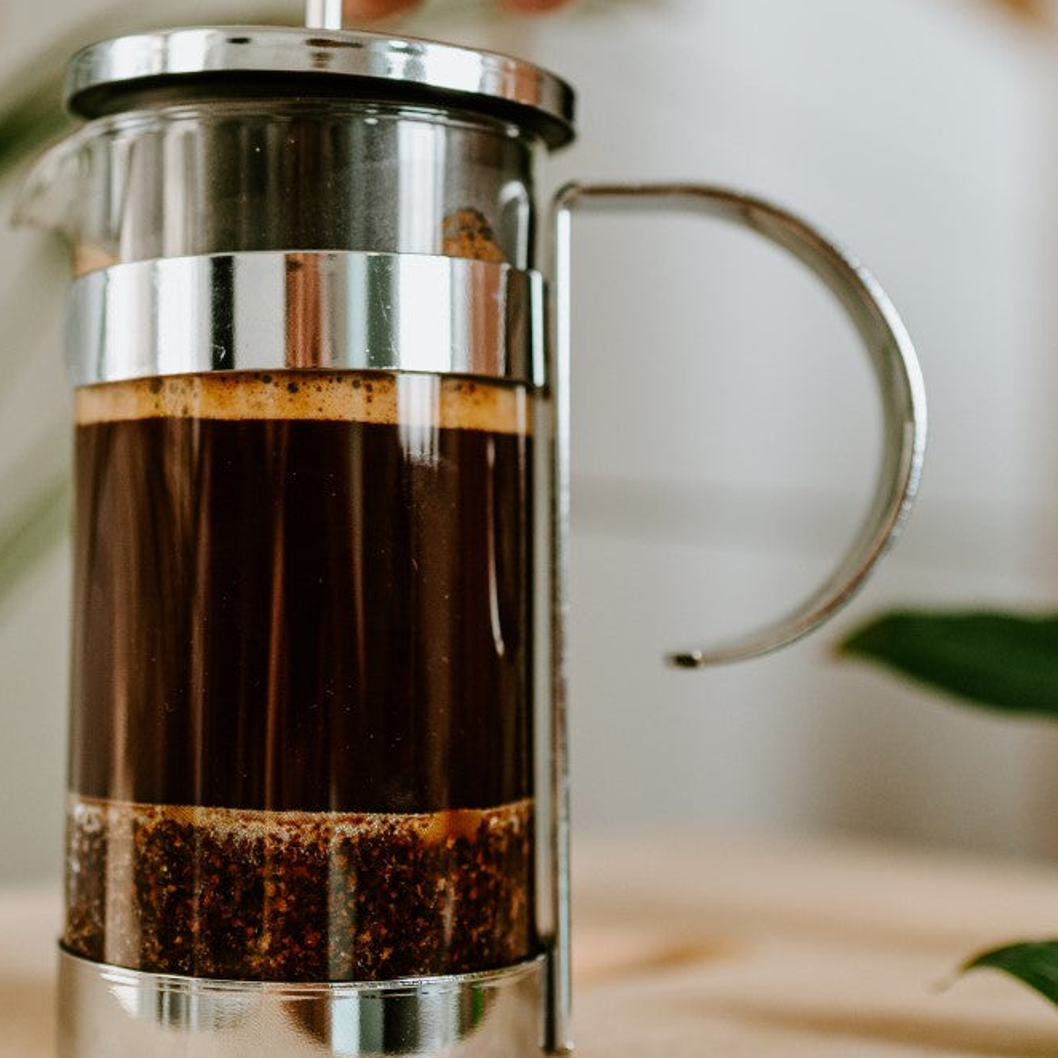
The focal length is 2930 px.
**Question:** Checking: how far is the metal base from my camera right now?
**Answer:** About 431 mm from the camera.

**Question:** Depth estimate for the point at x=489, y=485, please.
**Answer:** It's roughly 458 mm from the lens.

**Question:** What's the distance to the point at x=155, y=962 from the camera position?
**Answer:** Looks like 440 mm.

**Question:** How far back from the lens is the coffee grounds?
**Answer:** 434 mm.

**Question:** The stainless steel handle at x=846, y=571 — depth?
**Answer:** The depth is 450 mm.

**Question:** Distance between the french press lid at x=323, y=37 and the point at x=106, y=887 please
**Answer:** ~134 mm

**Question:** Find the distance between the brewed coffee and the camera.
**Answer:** Roughly 436 mm from the viewpoint.

